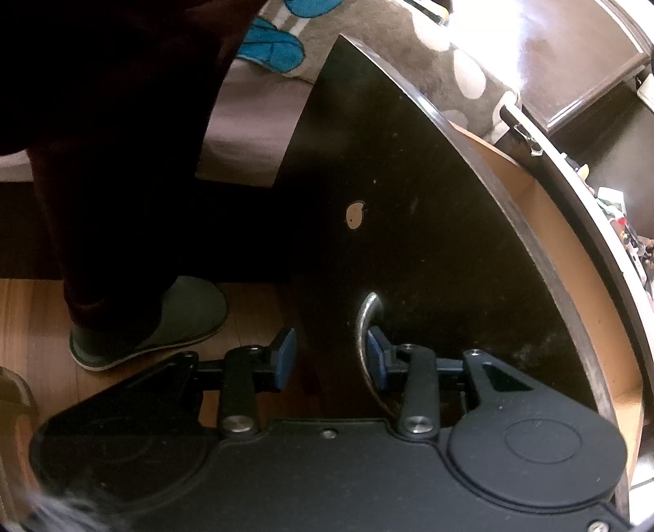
Operator: Point <367, 14> is how far from the camera?
A: 34 cm
B: 24 cm
Robot: B
Operator: Point <569, 112> is how far from the camera?
A: 35 cm
B: 73 cm
Robot: A
Operator: Point <413, 401> is how far from the camera?
A: 3 cm
B: 2 cm
C: 7 cm
D: 4 cm
Robot: C
Operator: Point <499, 125> is how far from the camera?
A: 22 cm
B: 40 cm
Robot: B
Operator: Point <298, 32> is how far from the camera?
A: 33 cm
B: 49 cm
C: 23 cm
D: 72 cm
Robot: C
Operator: Point <328, 21> is how far from the camera?
A: 23 cm
B: 41 cm
Robot: A
Operator: What's the depth of point <460, 115> in this frame?
A: 95 cm
B: 59 cm
C: 37 cm
D: 153 cm
Robot: C
